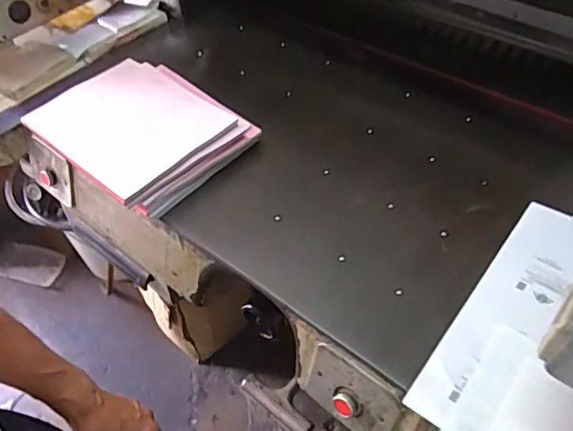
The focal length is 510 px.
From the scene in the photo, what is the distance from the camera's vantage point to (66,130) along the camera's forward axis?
0.827 m

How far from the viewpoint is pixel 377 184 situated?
0.755 m

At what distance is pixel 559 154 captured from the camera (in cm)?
75.6

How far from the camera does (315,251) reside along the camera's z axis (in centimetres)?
68.6

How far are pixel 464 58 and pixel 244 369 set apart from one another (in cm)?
105.6

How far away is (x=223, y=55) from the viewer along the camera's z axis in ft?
3.331

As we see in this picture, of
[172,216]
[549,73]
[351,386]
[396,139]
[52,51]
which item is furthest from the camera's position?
[52,51]

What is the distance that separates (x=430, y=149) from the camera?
2.627 feet

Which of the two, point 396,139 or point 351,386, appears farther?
point 396,139

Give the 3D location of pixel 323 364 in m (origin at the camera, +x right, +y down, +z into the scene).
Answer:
(0.045, 0.182, 0.619)

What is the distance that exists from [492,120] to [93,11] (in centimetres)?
84.8

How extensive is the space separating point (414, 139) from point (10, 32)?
719 mm

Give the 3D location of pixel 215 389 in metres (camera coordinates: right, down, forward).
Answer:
(-0.212, 0.519, 1.509)

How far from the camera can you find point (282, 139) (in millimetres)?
855

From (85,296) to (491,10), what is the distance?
1.497 metres

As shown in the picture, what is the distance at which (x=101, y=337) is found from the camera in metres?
1.643

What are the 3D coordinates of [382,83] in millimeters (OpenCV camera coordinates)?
(176, -242, 926)

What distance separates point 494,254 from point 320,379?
275mm

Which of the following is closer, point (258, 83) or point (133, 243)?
point (133, 243)

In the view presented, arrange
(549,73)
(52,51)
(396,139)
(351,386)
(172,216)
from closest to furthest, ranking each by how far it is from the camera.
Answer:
(351,386) → (172,216) → (396,139) → (549,73) → (52,51)

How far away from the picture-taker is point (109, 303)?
167.0 centimetres

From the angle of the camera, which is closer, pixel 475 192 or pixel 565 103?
pixel 475 192

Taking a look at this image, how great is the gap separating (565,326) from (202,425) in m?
1.221
